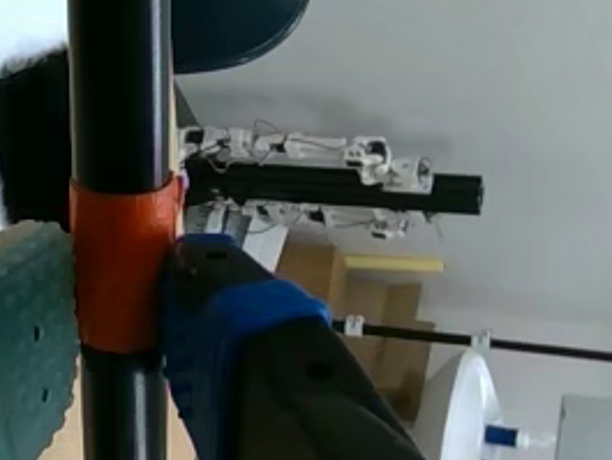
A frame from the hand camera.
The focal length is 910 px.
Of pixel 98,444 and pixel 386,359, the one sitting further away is pixel 386,359.
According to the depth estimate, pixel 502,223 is 213 centimetres from the camera.
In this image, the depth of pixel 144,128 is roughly 11 centimetres.
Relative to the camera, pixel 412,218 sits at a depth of 218 centimetres.
